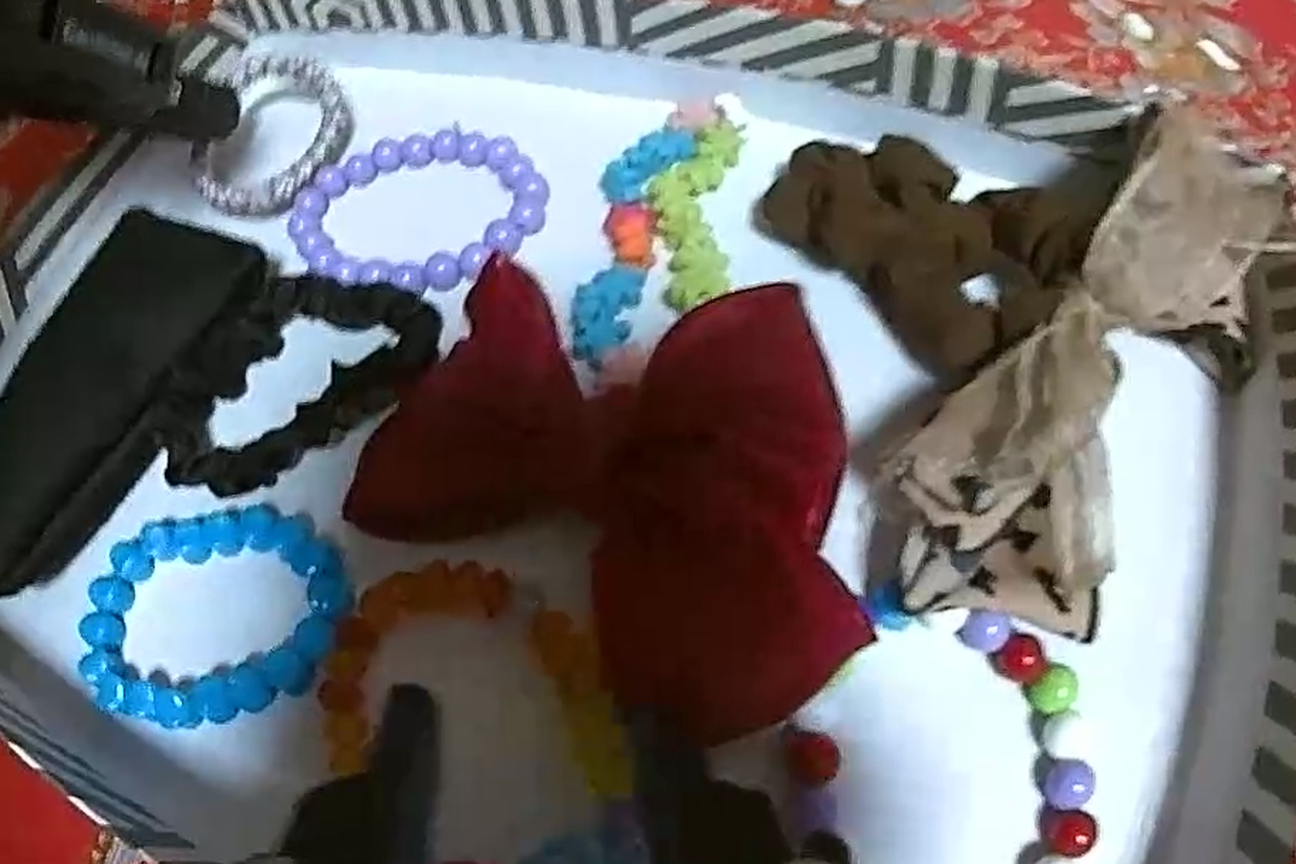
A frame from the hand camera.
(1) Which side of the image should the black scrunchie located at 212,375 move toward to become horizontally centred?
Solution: Right
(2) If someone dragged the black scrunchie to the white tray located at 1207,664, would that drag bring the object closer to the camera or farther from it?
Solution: Closer
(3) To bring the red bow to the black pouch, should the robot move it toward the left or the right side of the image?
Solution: Left
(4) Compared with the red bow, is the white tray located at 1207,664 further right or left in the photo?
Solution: Right
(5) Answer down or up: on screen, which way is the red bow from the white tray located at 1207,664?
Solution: Up
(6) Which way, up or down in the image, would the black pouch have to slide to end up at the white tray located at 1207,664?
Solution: Down
